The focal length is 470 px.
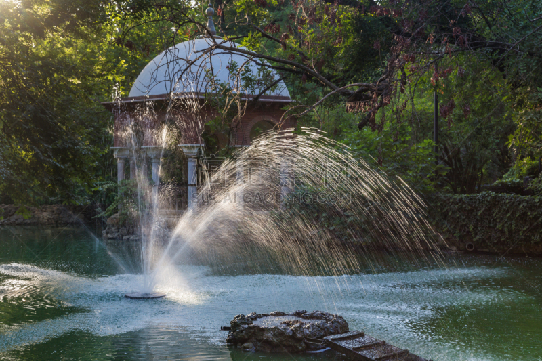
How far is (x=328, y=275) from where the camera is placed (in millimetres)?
11539

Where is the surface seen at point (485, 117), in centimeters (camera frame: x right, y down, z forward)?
(715, -210, 1578)

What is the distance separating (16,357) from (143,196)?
16.6 meters

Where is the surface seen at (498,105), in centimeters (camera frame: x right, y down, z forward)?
(828, -272, 1723)

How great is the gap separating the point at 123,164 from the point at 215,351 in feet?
64.4

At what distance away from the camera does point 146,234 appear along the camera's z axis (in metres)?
20.6

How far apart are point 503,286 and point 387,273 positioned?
267cm

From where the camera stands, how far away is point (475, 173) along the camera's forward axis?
26391 millimetres

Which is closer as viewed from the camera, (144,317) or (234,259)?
(144,317)

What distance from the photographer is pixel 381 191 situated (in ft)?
52.9

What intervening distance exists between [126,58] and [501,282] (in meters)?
21.9

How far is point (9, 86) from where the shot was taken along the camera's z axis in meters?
10.6

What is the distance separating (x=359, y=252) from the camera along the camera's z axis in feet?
52.7

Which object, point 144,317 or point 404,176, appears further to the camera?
point 404,176

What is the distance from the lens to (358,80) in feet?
35.7

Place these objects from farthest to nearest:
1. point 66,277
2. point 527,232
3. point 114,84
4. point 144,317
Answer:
point 114,84
point 527,232
point 66,277
point 144,317

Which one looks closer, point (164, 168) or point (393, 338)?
point (393, 338)

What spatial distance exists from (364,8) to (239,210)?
29.7ft

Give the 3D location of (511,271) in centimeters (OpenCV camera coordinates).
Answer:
(600, 226, 1179)

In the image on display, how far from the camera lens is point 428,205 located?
16938mm

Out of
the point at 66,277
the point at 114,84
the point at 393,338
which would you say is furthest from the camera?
the point at 114,84

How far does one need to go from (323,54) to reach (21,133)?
715cm

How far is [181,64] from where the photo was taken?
23.6m
